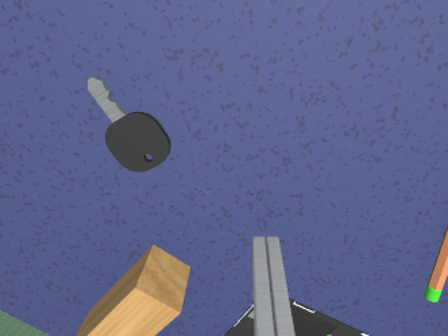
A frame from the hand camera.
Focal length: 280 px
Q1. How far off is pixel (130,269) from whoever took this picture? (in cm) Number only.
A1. 16.1

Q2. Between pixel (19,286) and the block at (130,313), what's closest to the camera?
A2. block at (130,313)

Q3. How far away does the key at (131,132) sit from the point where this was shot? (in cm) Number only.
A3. 12.4

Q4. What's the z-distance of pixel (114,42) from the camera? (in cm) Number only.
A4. 11.2

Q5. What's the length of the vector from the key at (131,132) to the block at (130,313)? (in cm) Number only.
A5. 8.4

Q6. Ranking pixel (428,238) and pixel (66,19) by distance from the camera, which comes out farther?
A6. pixel (428,238)

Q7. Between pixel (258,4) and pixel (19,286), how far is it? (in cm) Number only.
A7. 19.5

